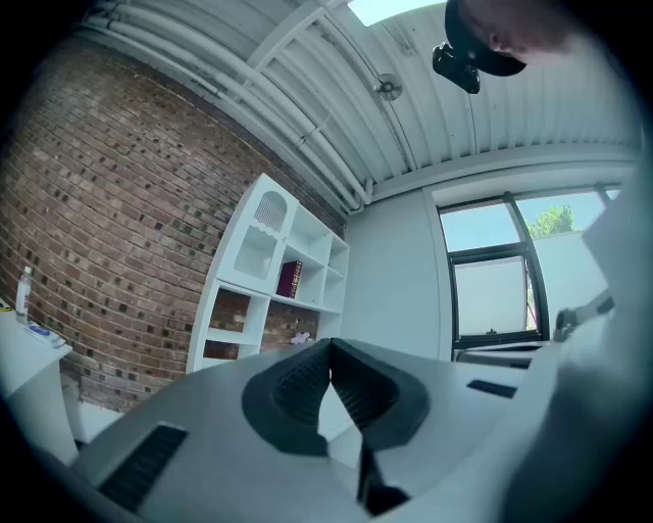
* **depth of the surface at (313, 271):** 1.21 metres.
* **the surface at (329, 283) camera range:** 1.43 metres.
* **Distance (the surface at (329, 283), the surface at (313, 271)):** 0.28 metres.
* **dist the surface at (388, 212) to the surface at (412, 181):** 0.47 metres.
